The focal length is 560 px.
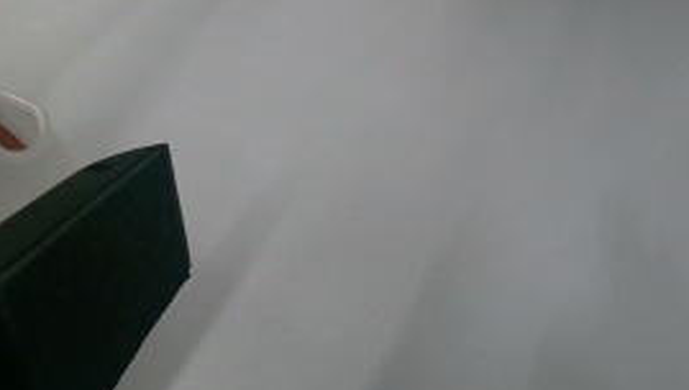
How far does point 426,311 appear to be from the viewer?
0.14 metres

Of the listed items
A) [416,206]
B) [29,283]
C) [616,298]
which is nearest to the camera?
[29,283]

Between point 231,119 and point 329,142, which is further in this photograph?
point 231,119

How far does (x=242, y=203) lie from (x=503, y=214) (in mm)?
85

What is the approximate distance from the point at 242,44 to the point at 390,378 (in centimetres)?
15.8

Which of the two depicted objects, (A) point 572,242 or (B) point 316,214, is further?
(B) point 316,214

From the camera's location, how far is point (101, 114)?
0.24 meters

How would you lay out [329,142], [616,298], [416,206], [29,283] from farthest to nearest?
[329,142] > [416,206] > [616,298] > [29,283]

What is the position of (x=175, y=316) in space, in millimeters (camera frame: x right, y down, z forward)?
(-49, 35, 171)

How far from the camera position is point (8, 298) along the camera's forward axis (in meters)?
0.06

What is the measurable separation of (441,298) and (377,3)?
134 millimetres

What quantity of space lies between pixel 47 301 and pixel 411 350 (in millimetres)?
92

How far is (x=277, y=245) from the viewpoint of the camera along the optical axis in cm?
17.3

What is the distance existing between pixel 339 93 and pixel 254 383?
4.06 inches

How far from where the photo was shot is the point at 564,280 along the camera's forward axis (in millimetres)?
136

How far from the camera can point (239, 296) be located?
0.17 metres

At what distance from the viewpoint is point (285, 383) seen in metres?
0.15

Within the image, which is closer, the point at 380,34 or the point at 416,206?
the point at 416,206

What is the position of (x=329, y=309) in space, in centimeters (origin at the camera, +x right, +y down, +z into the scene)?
(-0.4, 3.1, 15.5)

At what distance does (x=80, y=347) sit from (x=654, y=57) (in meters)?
0.17

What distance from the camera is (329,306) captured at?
0.510 ft

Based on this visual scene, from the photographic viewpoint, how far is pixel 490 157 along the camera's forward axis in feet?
0.54

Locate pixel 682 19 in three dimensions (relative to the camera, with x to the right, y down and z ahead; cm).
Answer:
(11.2, -5.8, 16.9)
